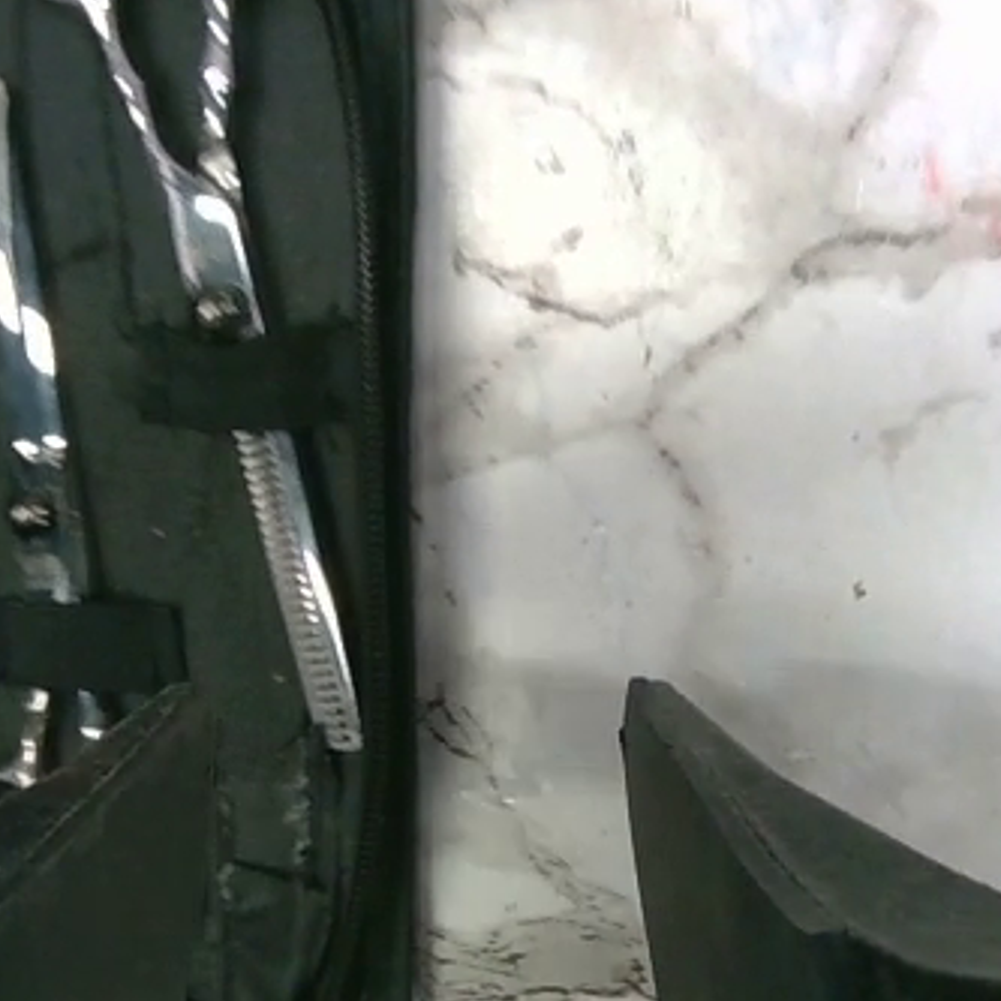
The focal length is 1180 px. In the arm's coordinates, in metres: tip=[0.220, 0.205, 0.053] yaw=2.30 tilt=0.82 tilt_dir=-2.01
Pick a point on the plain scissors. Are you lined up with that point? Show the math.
Plain scissors: at (46, 503)
Where the gripper would land if it went straight down: (522, 649)
Error right in the picture ≈ -0.084 m
Error up in the picture ≈ 0.021 m
Picture right, in the arm's axes = (cos(yaw), sin(yaw)) = (cos(2.30), sin(2.30)) = (-0.666, 0.746)
Picture up, in the arm's axes = (-sin(yaw), cos(yaw)) = (-0.746, -0.666)
Move = error right · picture right + error up · picture up = -0.084 · (-0.666, 0.746) + 0.021 · (-0.746, -0.666) = (0.040, -0.077) m
Goal = tip + move = (0.220, 0.205) + (0.040, -0.077) = (0.260, 0.128) m
Distance to move = √(0.040² + (-0.077)²) = 0.087 m
Lined up (within 0.02 m)? 0.087 ≥ 0.02, so no
